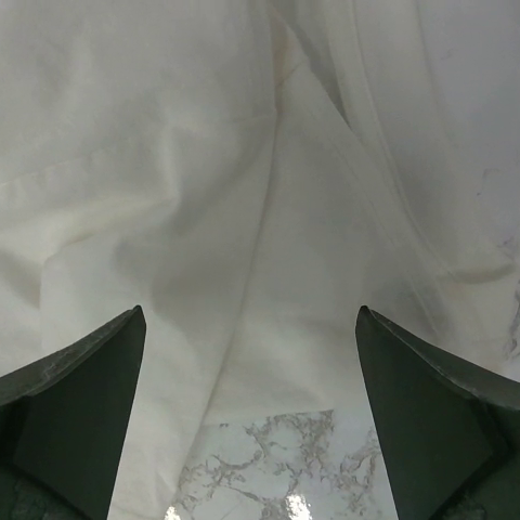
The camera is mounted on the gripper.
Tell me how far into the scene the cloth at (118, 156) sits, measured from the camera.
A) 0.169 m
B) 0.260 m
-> A
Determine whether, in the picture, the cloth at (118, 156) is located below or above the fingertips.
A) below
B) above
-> B
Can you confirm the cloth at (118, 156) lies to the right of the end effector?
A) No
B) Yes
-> A
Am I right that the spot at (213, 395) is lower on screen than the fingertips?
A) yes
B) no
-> A
